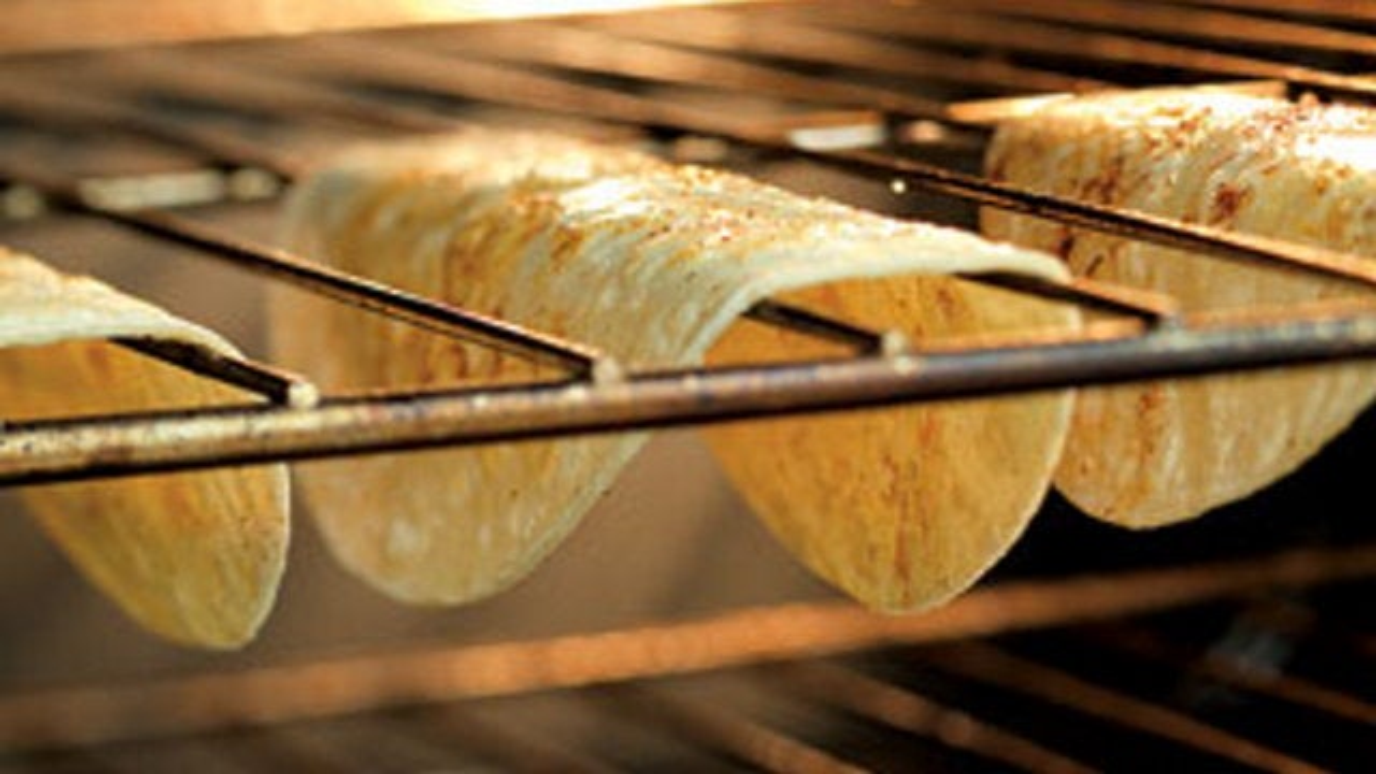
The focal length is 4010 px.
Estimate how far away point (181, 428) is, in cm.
51.7
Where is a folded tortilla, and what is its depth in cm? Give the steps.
Position in the image: (646, 312)
Endpoints: (278, 299), (1058, 435)
Apparent size = sqrt((1058 - 278)^2 + (435 - 299)^2) = 792 px
True size: about 12.0 cm
Depth = focal length * true size / apparent size = 4010 * 12.0 / 792 = 60.8 cm
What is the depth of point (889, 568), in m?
0.606
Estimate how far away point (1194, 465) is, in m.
0.601
